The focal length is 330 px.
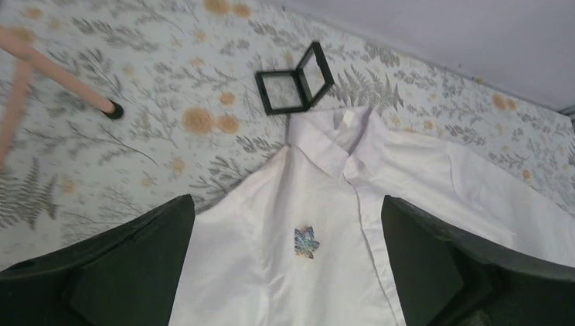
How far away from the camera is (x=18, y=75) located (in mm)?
257

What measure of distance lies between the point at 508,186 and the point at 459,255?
2.156 feet

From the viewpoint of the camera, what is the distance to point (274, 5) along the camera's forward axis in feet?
1.825

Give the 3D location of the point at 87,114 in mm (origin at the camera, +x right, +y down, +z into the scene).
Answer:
(-233, -56, 389)

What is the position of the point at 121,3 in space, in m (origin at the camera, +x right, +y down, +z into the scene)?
(-0.226, -0.217, 0.453)

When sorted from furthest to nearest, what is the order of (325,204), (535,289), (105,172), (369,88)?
(369,88)
(325,204)
(105,172)
(535,289)

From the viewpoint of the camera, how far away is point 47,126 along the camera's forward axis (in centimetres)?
37.0

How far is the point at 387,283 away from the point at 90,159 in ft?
1.336

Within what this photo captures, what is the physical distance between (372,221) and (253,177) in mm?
187

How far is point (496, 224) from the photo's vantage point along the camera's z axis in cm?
57.5

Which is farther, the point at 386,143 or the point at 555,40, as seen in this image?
the point at 555,40

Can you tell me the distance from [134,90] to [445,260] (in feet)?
1.385

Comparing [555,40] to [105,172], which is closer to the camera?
[105,172]

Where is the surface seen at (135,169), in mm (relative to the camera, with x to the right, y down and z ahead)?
(-177, 8, 389)

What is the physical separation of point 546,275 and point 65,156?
0.425 metres

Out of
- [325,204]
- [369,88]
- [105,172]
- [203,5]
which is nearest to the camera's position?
[105,172]

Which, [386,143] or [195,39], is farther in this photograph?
[386,143]

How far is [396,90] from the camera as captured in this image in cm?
59.7

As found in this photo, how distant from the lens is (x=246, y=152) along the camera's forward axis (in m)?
0.449

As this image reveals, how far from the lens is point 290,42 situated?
21.36 inches

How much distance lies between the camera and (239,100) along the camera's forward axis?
1.543 feet

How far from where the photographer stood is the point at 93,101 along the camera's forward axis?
34.4 centimetres

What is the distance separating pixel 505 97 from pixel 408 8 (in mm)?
339
